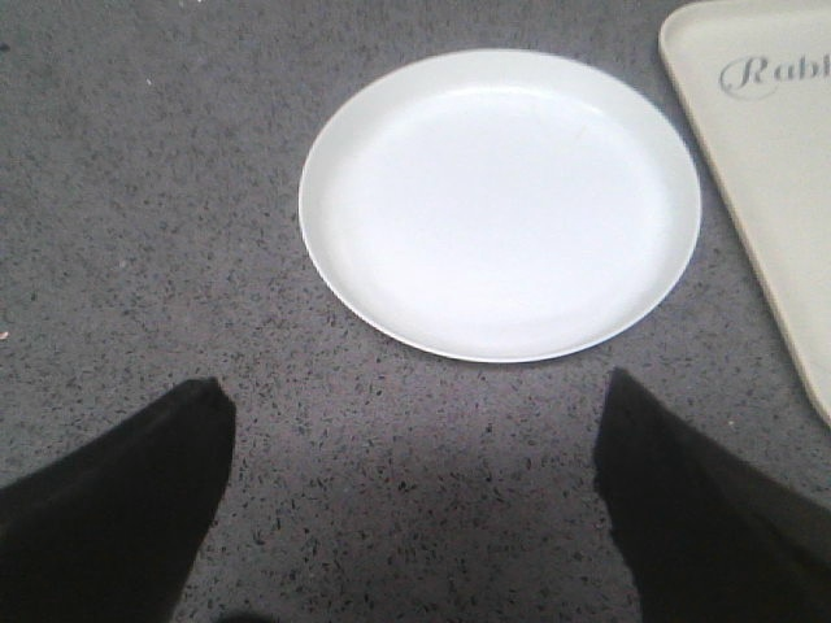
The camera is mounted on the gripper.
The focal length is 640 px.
### The white plate at pixel 500,201 — how wide is it in reality?
7.2 inches.

